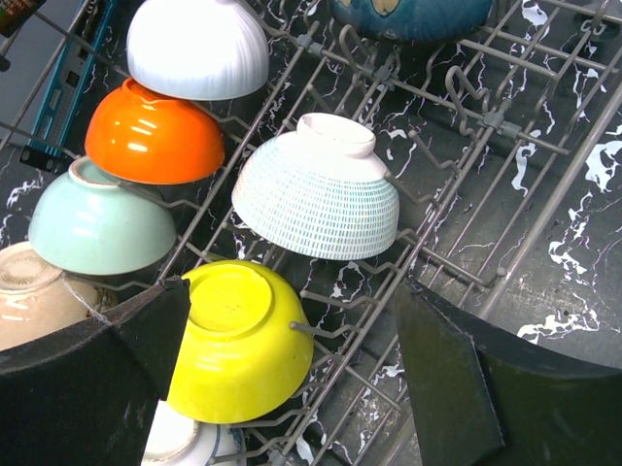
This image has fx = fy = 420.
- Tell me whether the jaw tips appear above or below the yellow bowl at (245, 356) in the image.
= above
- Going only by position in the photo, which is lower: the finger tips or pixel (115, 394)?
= pixel (115, 394)
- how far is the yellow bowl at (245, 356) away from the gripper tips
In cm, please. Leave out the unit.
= 11.2
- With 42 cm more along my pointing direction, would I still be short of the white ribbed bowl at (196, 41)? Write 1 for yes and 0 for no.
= 0
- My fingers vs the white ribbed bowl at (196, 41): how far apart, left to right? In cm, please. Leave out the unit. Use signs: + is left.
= 7.5
